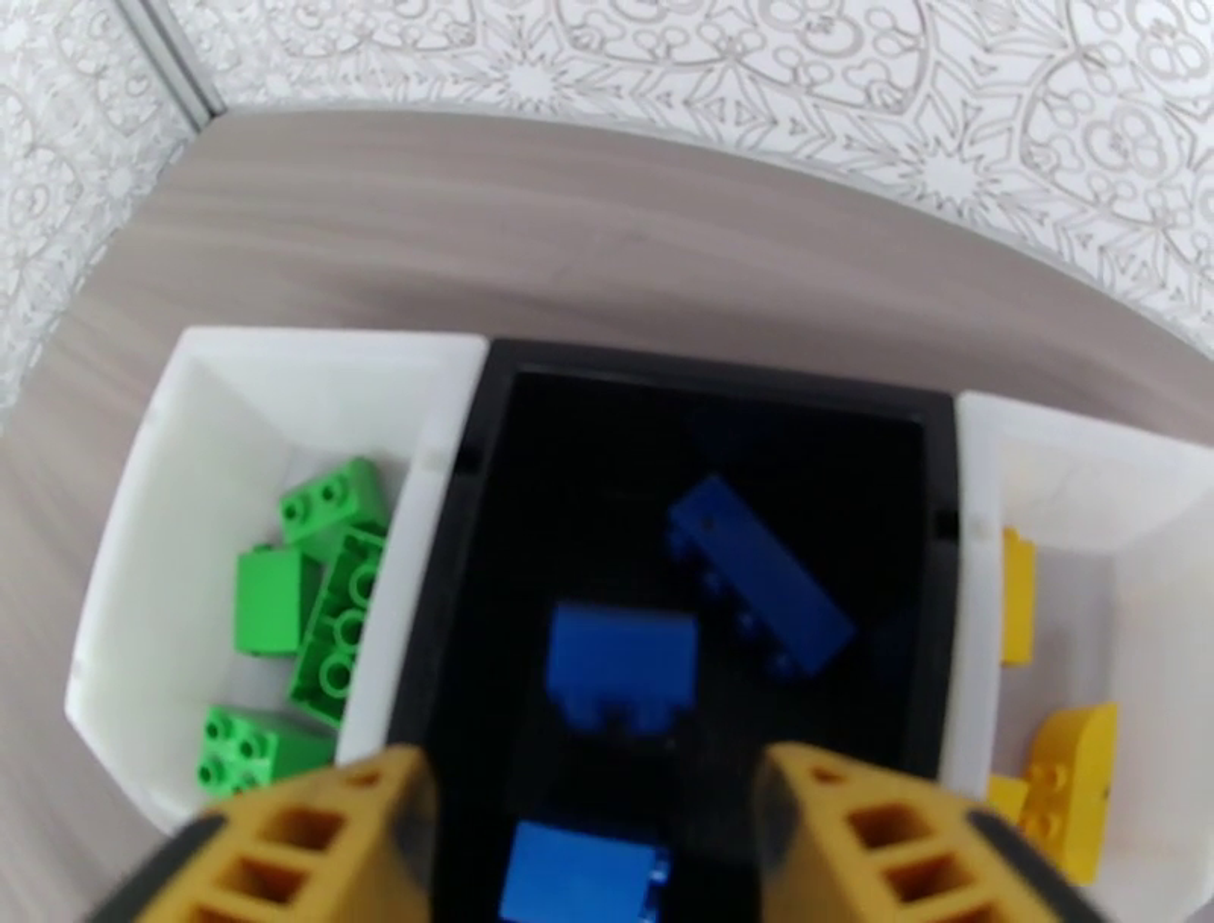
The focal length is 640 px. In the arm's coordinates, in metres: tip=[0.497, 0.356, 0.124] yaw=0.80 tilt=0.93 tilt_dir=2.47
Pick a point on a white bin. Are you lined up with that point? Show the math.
White bin: at (152, 500)
Where the gripper would land if lowered straight down: (656, 766)
Offset right in the picture ≈ -0.157 m
Offset up in the picture ≈ 0.069 m
Picture right, in the arm's axes = (cos(yaw), sin(yaw)) = (cos(0.80), sin(0.80)) = (0.697, 0.717)
Picture up, in the arm's axes = (-sin(yaw), cos(yaw)) = (-0.717, 0.697)
Move = offset right × picture right + offset up × picture up = -0.157 × (0.697, 0.717) + 0.069 × (-0.717, 0.697) = (-0.159, -0.064) m
Target = tip + move = (0.497, 0.356) + (-0.159, -0.064) = (0.338, 0.292) m
Distance to move = √((-0.159)² + (-0.064)²) = 0.171 m
Lined up (within 0.02 m)? 0.171 ≥ 0.02, so no
